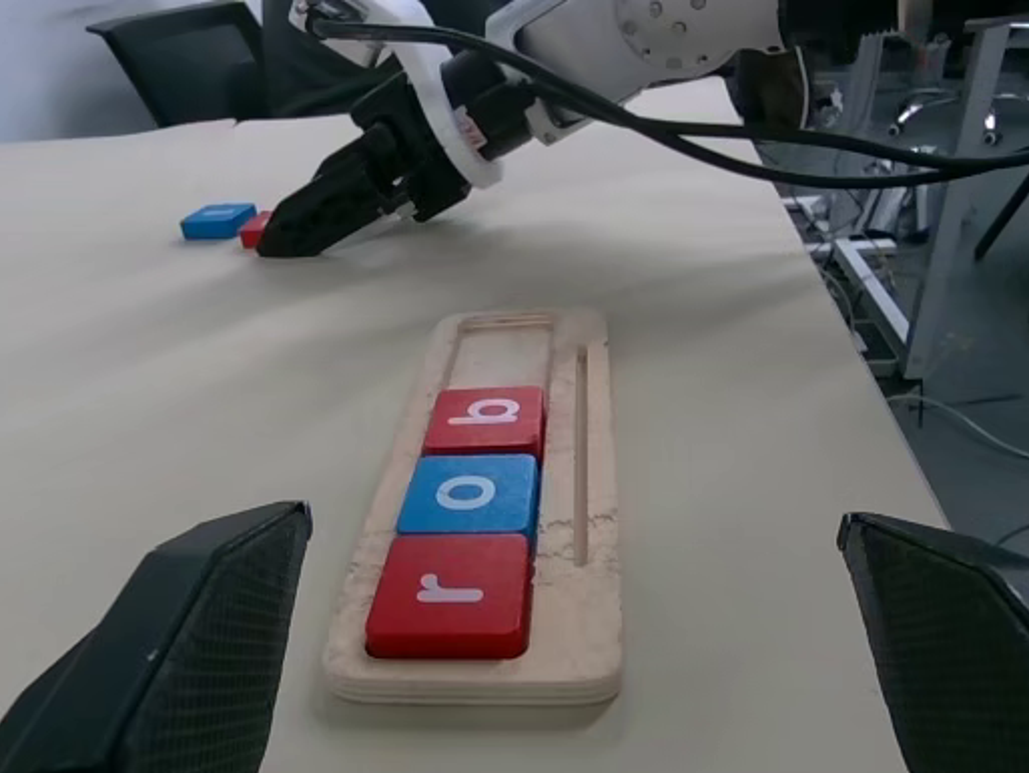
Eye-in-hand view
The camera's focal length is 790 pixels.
Q: Tell me how wide the red block @ (452, 601) is. I need it in centimeters. Just the number.
A: 3.2
Q: What depth would a depth sensor at the camera report for the red block @ (452, 601), in centimeters? Just the number.
A: 16.3
